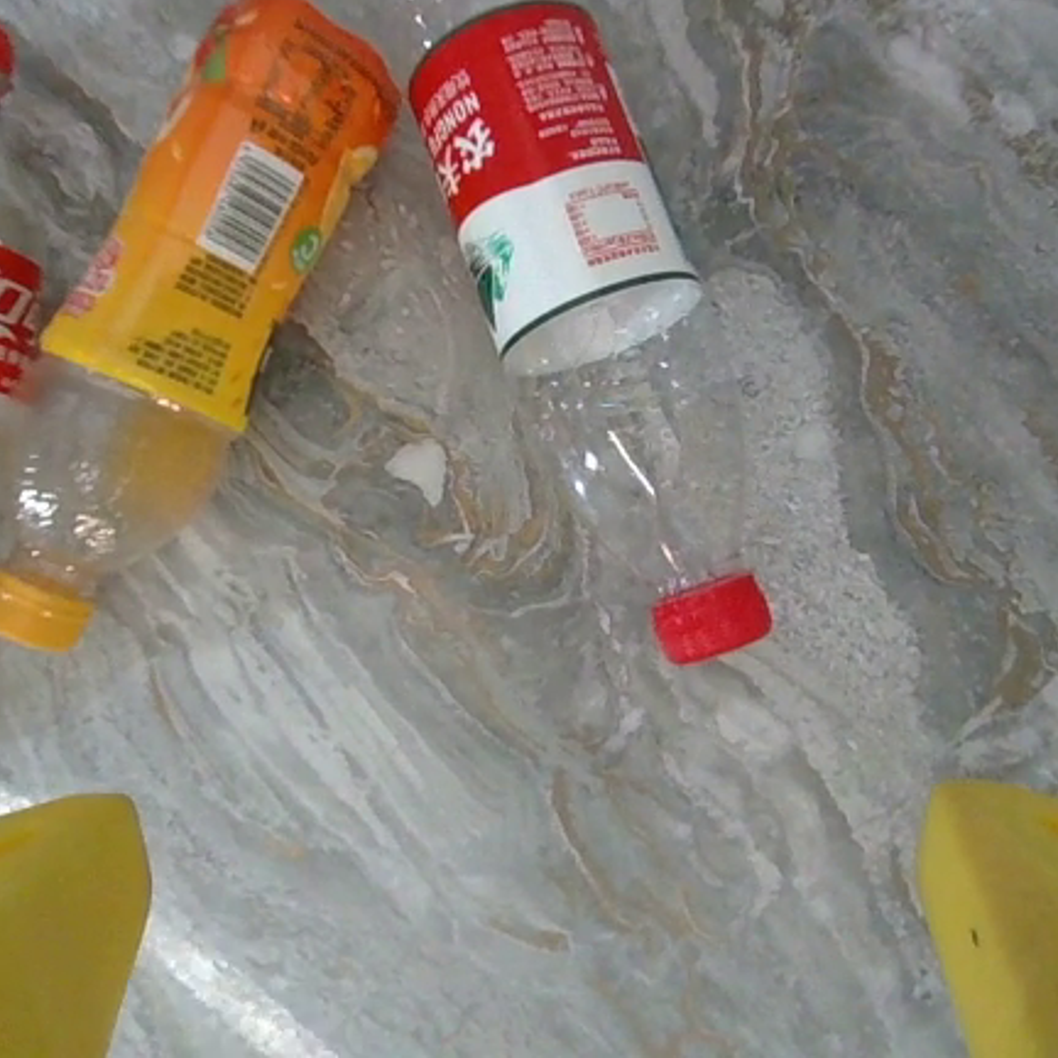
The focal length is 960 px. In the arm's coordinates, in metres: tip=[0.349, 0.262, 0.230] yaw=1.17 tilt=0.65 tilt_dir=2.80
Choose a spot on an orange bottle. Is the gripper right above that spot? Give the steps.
Orange bottle: at (214, 251)
Where the gripper would land: (562, 722)
Error right in the picture ≈ -0.094 m
Error up in the picture ≈ 0.134 m
Picture right, in the arm's axes = (cos(yaw), sin(yaw)) = (cos(1.17), sin(1.17)) = (0.390, 0.921)
Picture up, in the arm's axes = (-sin(yaw), cos(yaw)) = (-0.921, 0.390)
Move = error right * picture right + error up * picture up = -0.094 * (0.390, 0.921) + 0.134 * (-0.921, 0.390) = (-0.160, -0.034) m
Target = tip + move = (0.349, 0.262) + (-0.160, -0.034) = (0.189, 0.228) m
Distance to move = sqrt((-0.160)^2 + (-0.034)^2) = 0.164 m
Lined up (within 0.02 m)? 0.164 >= 0.02, so no
